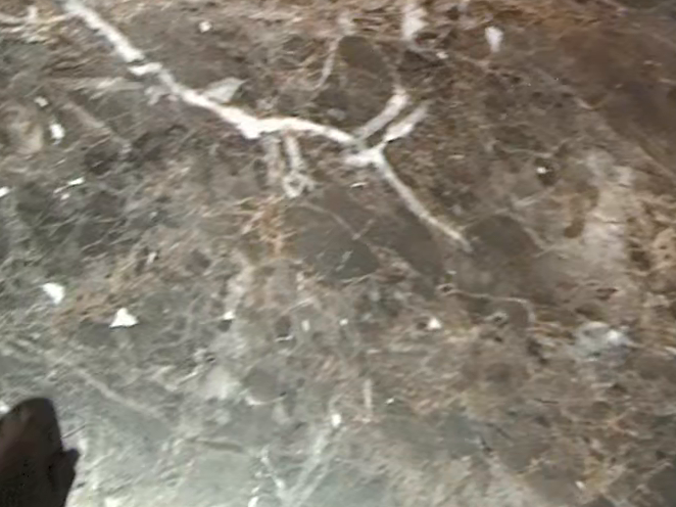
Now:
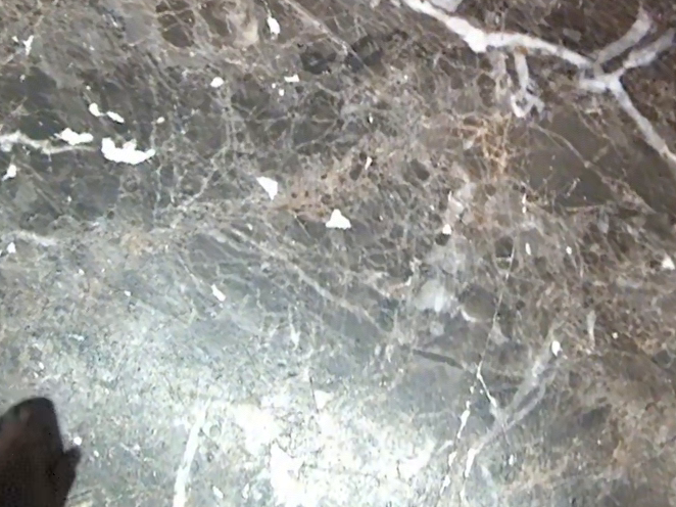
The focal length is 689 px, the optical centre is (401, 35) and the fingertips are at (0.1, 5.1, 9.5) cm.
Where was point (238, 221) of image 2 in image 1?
[24, 331]
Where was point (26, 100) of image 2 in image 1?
out of view
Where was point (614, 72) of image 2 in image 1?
[376, 145]
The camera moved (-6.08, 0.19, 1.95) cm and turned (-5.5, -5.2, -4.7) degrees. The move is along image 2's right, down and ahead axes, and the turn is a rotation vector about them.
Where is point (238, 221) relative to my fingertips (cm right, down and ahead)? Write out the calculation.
Same point in image 1: (24, 331)
Lens distortion: small
Without the rotation = (24, 331) rotated by (5.5, 5.2, 4.7) degrees = (94, 218)
Disparity in x = 94 - 238 = -144 px
Pixels from centre = 94 - 401 = -307 px
Depth = (focal length · move right - pixels from centre · move ahead) / disparity = (689 · (-6.08) - (-307) · 1.95) / (-144) = (-4189.12 - (-598.65)) / (-144) = -3590.47 / (-144) = 24.9 cm
Right of the camera ≈ -5.9 cm
Down from the camera ≈ 6.2 cm
From the fingertips = (right, down, depth) - fingertips = (-5.9, 6.2, 24.9) - (0.1, 5.1, 9.5) = (-6.0, 1.1, 15.4) cm
Between the fingers? no
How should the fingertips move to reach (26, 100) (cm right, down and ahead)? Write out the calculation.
Same point in image 1: out of view, so can't triangulate
Depth ≈ 26.9 cm
Right of the camera = (x - centre x) · depth / focal length = (26 - 401) · 26.9 / 689 = -14.6 cm
Down from the camera = (y - centre y) · depth / focal length = (100 - 35) · 26.9 / 689 = 2.5 cm
From the fingertips = (right, down, depth) - fingertips = (-14.6, 2.5, 26.9) - (0.1, 5.1, 9.5) = (-14.7, -2.6, 17.4) cm
Between the fingers? no
